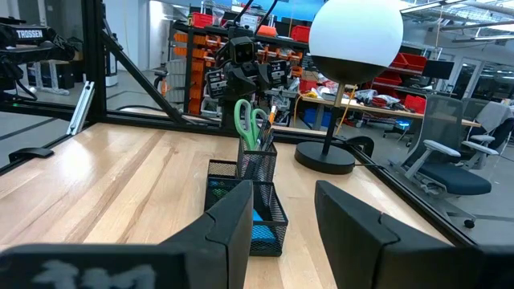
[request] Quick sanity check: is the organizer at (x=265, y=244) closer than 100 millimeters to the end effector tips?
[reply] no
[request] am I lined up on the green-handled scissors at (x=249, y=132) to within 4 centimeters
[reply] no
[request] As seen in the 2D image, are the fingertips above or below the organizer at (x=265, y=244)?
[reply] above
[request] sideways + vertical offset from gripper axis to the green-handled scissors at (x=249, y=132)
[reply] left 0.027 meters and down 0.081 meters
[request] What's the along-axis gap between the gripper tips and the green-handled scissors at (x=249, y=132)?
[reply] 0.334 meters
